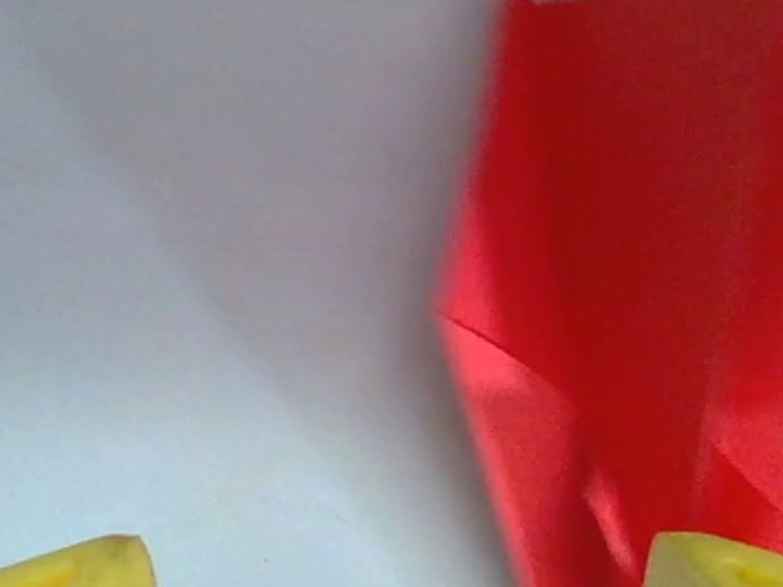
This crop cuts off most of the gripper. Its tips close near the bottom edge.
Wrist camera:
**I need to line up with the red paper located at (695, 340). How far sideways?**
Around 0.060 m to the right.

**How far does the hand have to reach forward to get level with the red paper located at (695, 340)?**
The red paper located at (695, 340) is 0.081 m ahead.

